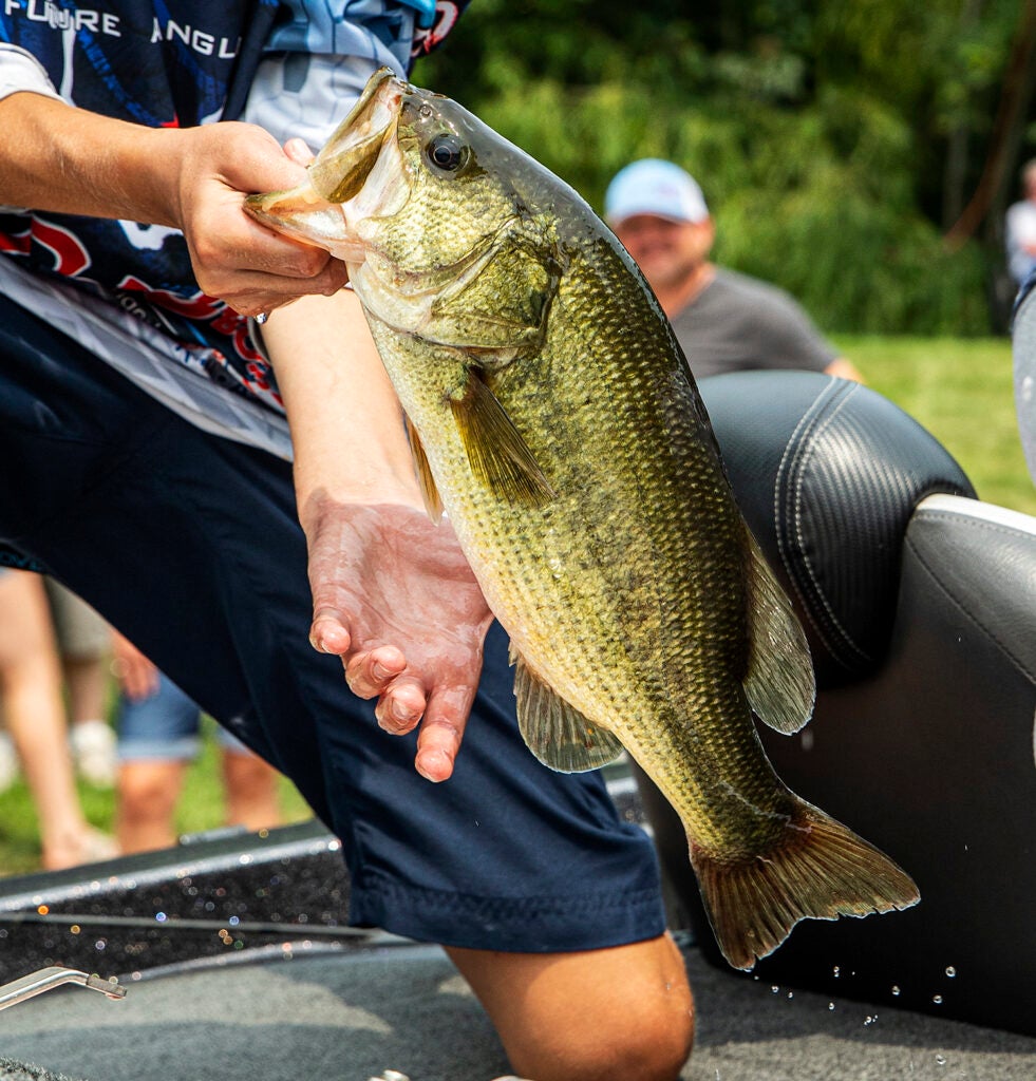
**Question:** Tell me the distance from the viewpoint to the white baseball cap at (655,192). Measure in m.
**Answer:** roughly 4.03 m

